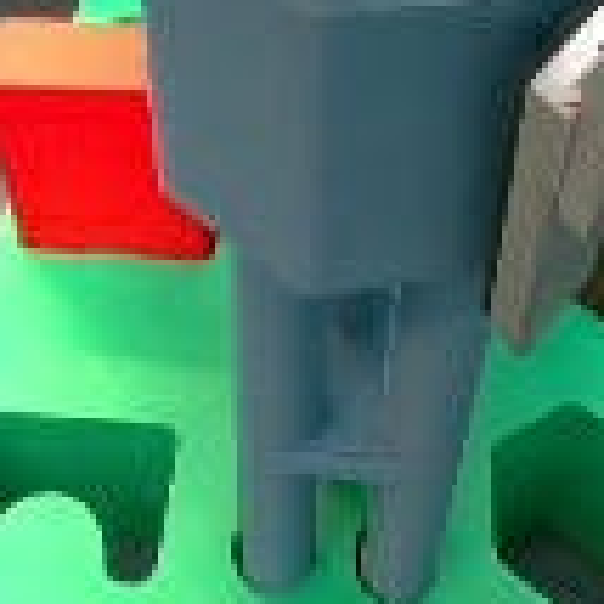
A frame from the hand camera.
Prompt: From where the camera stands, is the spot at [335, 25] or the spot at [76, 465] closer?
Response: The spot at [335, 25].

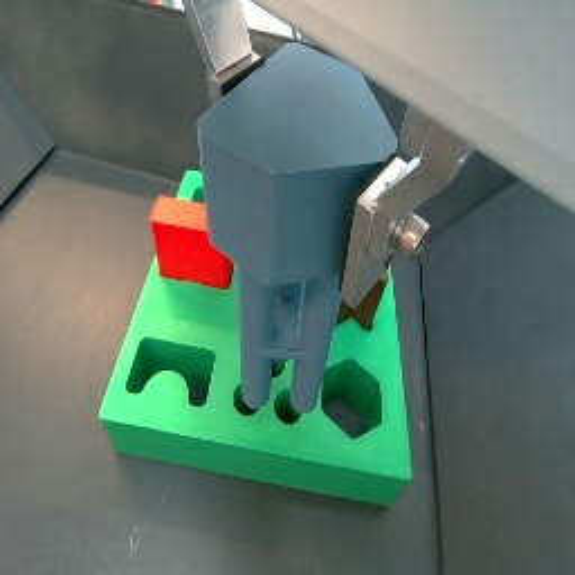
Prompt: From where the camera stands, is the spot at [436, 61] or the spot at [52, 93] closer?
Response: The spot at [436, 61].

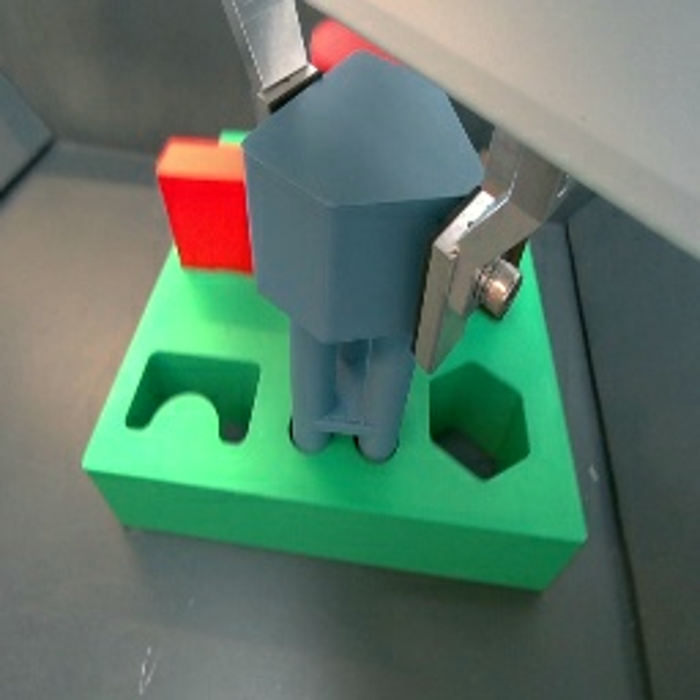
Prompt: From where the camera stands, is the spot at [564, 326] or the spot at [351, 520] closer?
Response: The spot at [351, 520].

